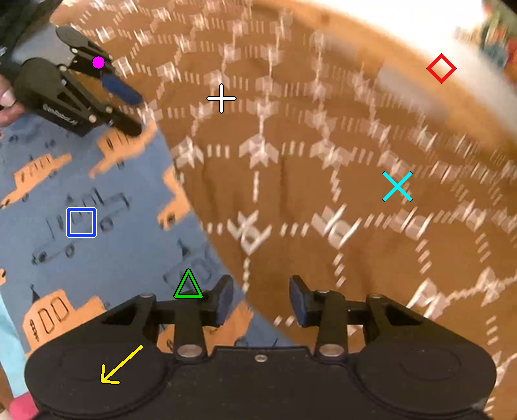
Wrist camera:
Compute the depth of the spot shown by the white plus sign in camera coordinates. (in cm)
about 27.1cm
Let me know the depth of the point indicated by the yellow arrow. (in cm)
about 3.7cm
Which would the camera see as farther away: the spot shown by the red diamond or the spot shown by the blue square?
the spot shown by the red diamond
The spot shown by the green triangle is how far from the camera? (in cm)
about 16.4cm
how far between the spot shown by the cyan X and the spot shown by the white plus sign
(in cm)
about 22.7cm
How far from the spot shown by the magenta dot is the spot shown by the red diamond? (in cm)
about 49.2cm
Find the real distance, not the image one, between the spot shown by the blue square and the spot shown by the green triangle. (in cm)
about 11.0cm
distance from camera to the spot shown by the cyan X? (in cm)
about 20.5cm
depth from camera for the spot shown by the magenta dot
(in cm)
about 15.0cm
